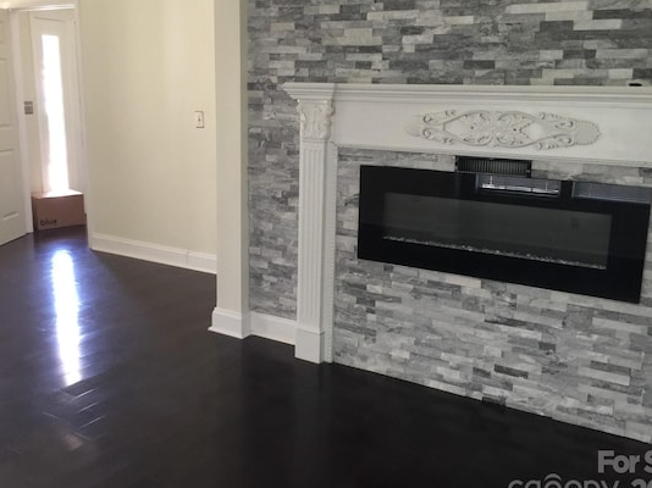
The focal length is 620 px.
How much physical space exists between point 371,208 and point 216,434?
1.34 meters

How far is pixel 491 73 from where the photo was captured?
2778 mm

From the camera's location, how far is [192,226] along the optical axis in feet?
16.8

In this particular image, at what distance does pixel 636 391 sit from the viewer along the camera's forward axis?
265 centimetres

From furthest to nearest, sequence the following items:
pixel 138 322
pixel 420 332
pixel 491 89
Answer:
pixel 138 322 → pixel 420 332 → pixel 491 89

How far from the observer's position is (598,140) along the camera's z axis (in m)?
2.53

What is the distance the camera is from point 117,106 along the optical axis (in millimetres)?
5288

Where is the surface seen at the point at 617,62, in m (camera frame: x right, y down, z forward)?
(1.20, -0.75, 2.51)

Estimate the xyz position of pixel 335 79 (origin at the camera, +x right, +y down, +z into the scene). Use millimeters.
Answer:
(48, -863, 3216)

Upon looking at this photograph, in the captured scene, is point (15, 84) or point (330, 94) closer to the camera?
point (330, 94)

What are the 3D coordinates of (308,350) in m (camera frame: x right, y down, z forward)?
(-0.10, 0.59, 3.44)

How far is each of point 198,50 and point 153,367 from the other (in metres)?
2.61

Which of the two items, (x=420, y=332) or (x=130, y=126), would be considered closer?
(x=420, y=332)

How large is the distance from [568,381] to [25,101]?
5.77 metres

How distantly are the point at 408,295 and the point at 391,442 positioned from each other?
2.59 ft

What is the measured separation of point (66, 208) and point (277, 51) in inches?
160

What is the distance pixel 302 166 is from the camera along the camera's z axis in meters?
3.31

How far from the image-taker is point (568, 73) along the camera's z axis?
2.61 meters

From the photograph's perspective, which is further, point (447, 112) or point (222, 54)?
point (222, 54)

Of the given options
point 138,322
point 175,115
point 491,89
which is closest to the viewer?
point 491,89

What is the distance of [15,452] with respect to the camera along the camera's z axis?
2.51 meters

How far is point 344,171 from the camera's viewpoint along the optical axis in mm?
3245

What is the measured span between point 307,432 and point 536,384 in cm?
108
